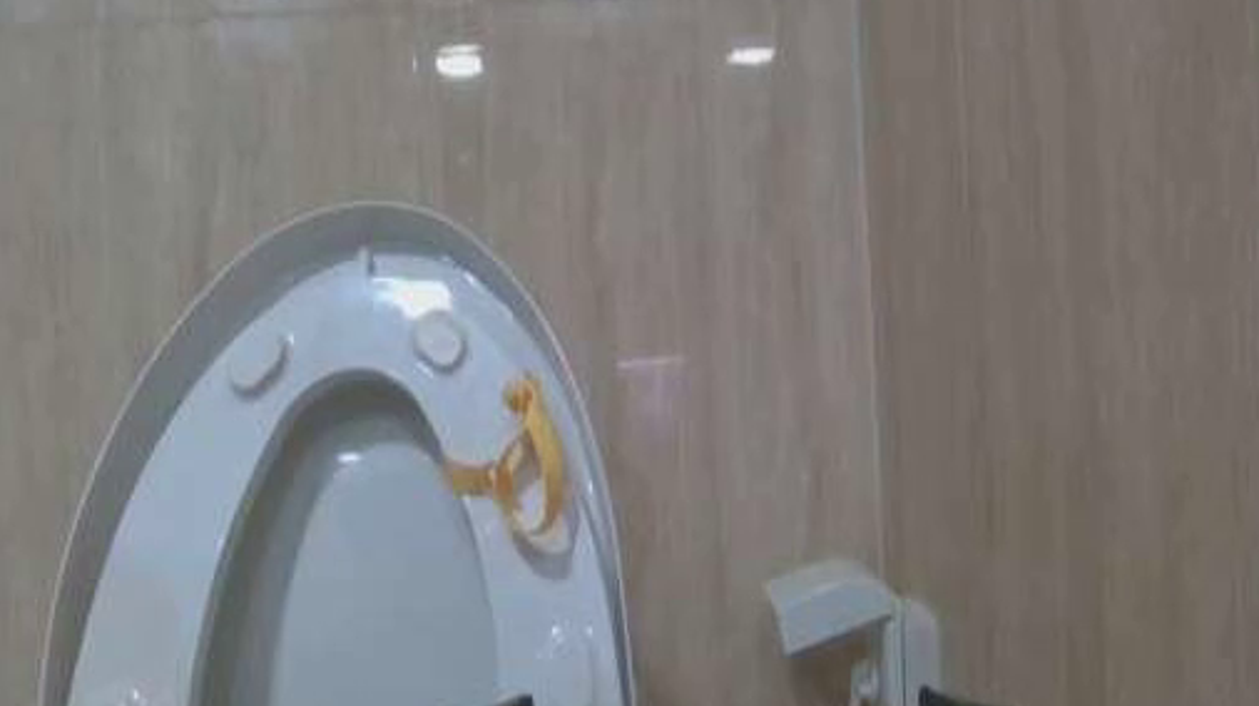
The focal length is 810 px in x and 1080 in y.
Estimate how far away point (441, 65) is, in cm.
82.8
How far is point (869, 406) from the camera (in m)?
0.89
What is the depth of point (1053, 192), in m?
0.52
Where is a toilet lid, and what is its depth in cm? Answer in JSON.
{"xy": [307, 577], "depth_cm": 57.6}
